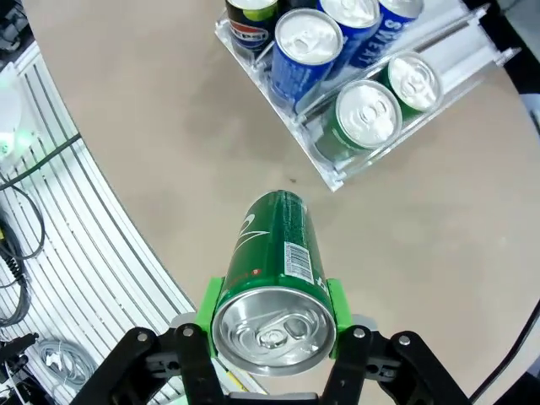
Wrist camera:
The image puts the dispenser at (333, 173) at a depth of 34.7 cm.
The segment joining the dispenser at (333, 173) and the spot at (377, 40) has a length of 15.9 cm.
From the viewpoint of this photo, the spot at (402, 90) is 20.9 cm away.
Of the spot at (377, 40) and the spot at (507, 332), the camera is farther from the spot at (507, 332).
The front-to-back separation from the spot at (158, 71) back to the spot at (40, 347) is 13.5 cm.
